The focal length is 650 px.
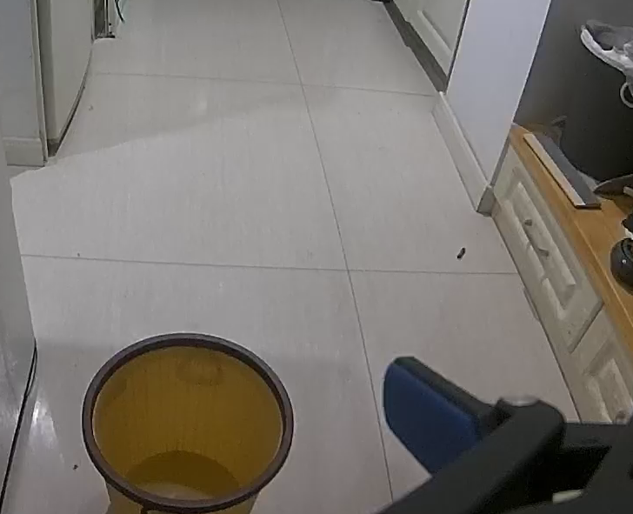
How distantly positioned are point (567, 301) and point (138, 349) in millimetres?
841

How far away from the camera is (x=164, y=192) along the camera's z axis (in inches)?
56.54

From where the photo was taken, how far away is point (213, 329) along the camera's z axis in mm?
1178

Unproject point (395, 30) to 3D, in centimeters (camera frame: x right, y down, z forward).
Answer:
(32.4, -85.6, 237.7)

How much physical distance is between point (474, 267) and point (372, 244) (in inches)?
9.42

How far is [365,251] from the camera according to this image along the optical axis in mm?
1411

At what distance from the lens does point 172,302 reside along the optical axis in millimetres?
1205

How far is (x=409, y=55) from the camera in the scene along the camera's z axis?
2.22 metres

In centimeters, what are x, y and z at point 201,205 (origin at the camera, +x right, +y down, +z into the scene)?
(-25.5, -11.4, 142.4)

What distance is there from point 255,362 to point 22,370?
1.319 ft

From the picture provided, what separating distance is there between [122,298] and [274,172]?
1.777 feet

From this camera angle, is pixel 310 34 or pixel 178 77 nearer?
pixel 178 77

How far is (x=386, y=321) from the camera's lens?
127.0 centimetres

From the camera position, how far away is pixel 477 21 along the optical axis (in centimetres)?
160.7

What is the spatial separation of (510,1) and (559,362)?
2.687 feet

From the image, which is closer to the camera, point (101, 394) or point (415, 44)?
point (101, 394)

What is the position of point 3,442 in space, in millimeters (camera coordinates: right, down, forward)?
(-446, 283, 848)

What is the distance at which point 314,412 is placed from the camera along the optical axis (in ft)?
3.56

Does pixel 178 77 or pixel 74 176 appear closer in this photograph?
pixel 74 176

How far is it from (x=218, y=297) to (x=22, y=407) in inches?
17.09

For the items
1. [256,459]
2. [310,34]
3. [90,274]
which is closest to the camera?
[256,459]

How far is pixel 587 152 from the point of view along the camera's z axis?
4.184ft

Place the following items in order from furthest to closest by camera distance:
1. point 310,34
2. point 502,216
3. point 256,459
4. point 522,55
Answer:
point 310,34 > point 502,216 > point 522,55 > point 256,459
